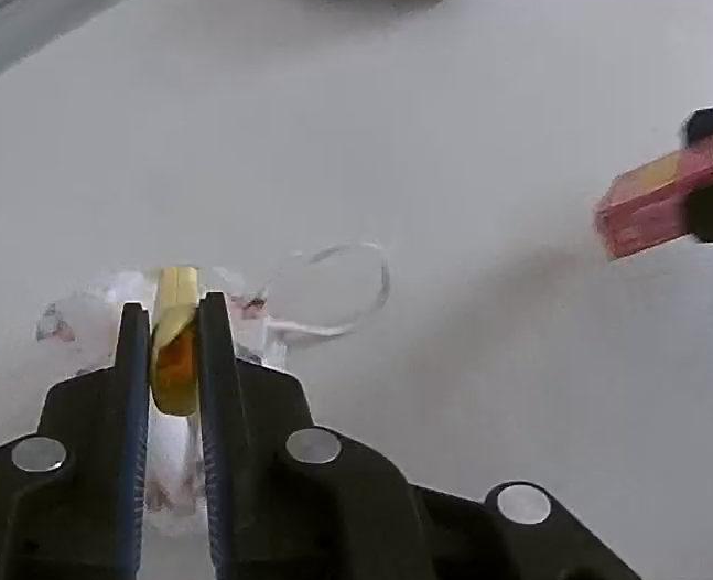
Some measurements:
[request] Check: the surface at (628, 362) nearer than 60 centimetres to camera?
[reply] Yep
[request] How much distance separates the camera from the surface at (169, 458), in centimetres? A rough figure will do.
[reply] 15 centimetres
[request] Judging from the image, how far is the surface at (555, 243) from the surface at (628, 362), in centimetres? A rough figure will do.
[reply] 5 centimetres
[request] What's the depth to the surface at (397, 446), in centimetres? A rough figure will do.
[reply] 21 centimetres
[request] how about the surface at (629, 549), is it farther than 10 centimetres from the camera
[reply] Yep
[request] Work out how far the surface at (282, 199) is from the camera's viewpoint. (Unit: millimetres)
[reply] 240 millimetres
